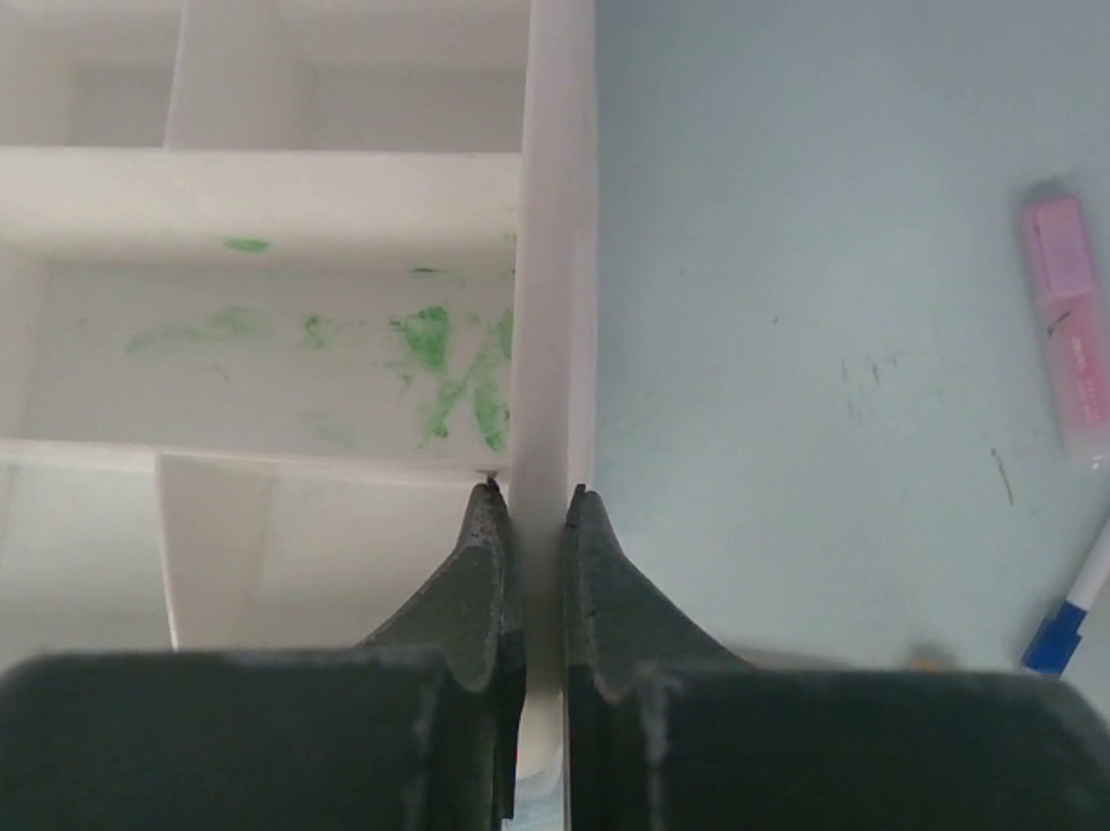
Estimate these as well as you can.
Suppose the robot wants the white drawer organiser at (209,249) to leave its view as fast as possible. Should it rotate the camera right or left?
Right.
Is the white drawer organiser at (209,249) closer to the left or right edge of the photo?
Left.
